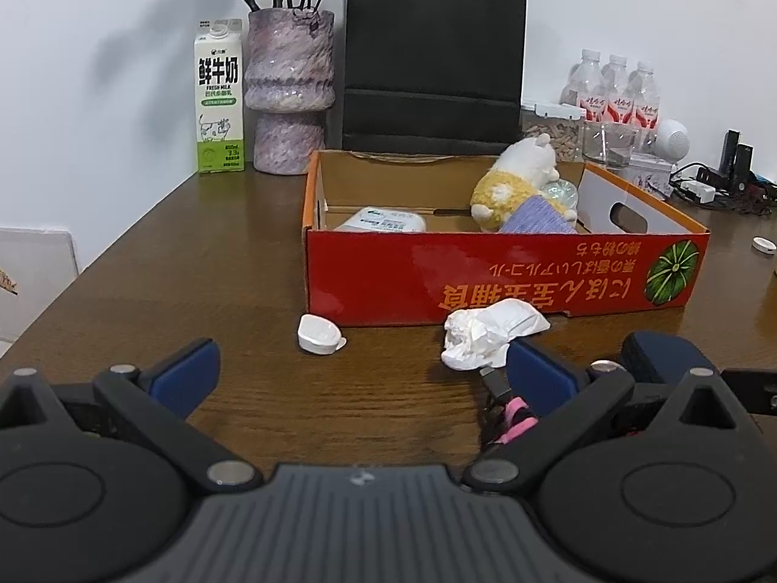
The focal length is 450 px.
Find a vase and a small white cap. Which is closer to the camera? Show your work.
Vase: pixel (289, 92), depth ≈ 59.3 cm
Small white cap: pixel (318, 335), depth ≈ 26.8 cm
Comparison: 26.8 < 59.3
Closer: small white cap
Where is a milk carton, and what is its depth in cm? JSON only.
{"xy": [218, 95], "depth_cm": 61.8}
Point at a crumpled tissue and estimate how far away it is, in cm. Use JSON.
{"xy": [488, 329], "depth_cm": 26.2}
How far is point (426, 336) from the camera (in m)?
0.290
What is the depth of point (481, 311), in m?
0.276
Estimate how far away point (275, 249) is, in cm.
41.1
